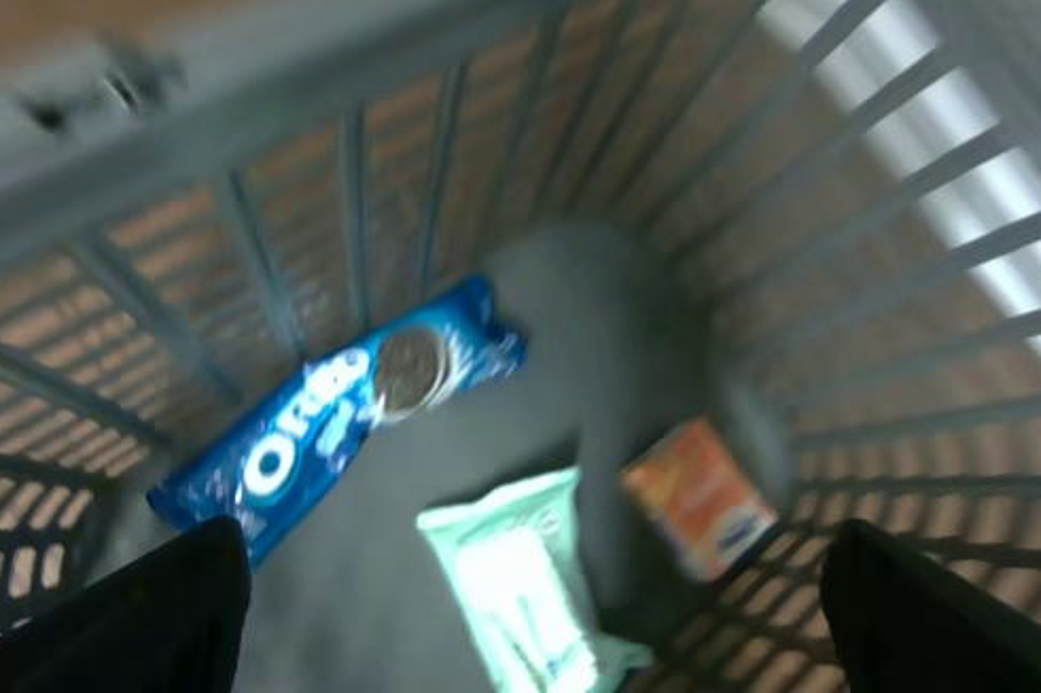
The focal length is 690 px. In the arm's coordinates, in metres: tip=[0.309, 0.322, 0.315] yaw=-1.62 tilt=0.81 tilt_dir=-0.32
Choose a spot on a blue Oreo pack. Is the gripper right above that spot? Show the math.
Blue Oreo pack: pixel (266, 471)
Going straight down, the gripper lands at: (382, 543)
Gap right in the image ≈ -0.061 m
Gap up in the image ≈ 0.033 m
Image right, in the arm's axes = (cos(yaw), sin(yaw)) = (cos(-1.62), sin(-1.62)) = (-0.049, -0.999)
Image up, in the arm's axes = (-sin(yaw), cos(yaw)) = (0.999, -0.049)
Move = gap right × image right + gap up × image up = -0.061 × (-0.049, -0.999) + 0.033 × (0.999, -0.049) = (0.036, 0.059) m
New position = tip + move = (0.309, 0.322) + (0.036, 0.059) = (0.345, 0.381) m
Length of the move = √(0.036² + 0.059²) = 0.069 m
Lined up (within 0.02 m)? 0.069 ≥ 0.02, so no
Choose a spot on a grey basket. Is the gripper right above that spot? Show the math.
Grey basket: pixel (168, 223)
Going straight down, the gripper lands at: (382, 543)
Gap right in the image ≈ -0.075 m
Gap up in the image ≈ 0.079 m
Image right, in the arm's axes = (cos(yaw), sin(yaw)) = (cos(-1.62), sin(-1.62)) = (-0.049, -0.999)
Image up, in the arm's axes = (-sin(yaw), cos(yaw)) = (0.999, -0.049)
Move = gap right × image right + gap up × image up = -0.075 × (-0.049, -0.999) + 0.079 × (0.999, -0.049) = (0.083, 0.071) m
New position = tip + move = (0.309, 0.322) + (0.083, 0.071) = (0.392, 0.393) m
Length of the move = √(0.083² + 0.071²) = 0.109 m
Lined up (within 0.02 m)? 0.109 ≥ 0.02, so no
